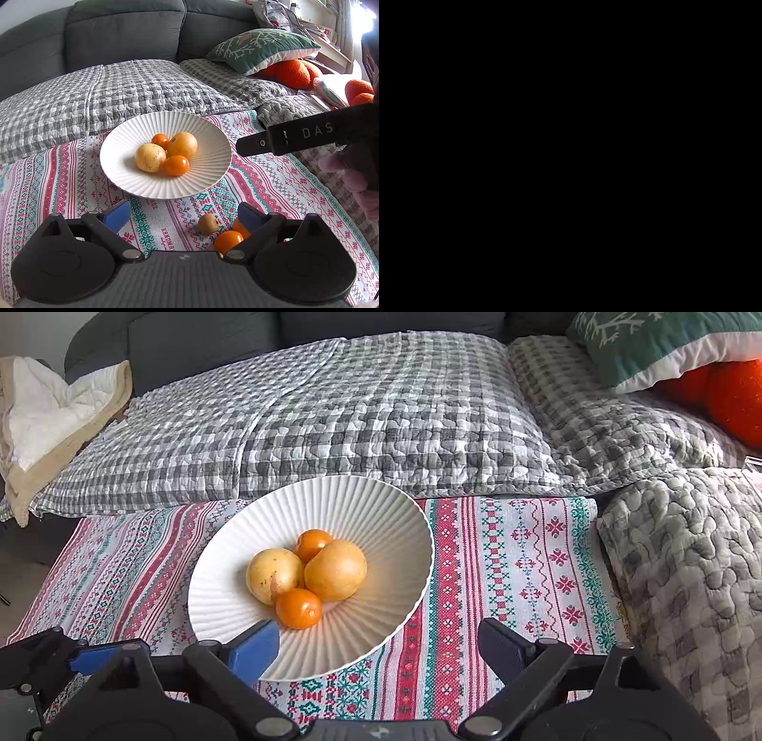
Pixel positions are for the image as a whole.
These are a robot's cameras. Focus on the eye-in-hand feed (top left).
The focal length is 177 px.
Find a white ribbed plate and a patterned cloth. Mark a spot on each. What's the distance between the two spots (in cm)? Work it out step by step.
White ribbed plate: pixel (133, 180), depth ≈ 23.9 cm
Patterned cloth: pixel (272, 180), depth ≈ 27.7 cm
Offset in the image plane ≈ 22.4 cm
Depth offset = 27.7 - 23.9 = 3.8 cm
Straight-line distance = √(offset in the image plane² + depth offset²) = √(22.4² + 3.8²) = 22.7 cm
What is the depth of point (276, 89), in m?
0.458
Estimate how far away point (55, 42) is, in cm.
52.5
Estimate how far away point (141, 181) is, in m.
0.245
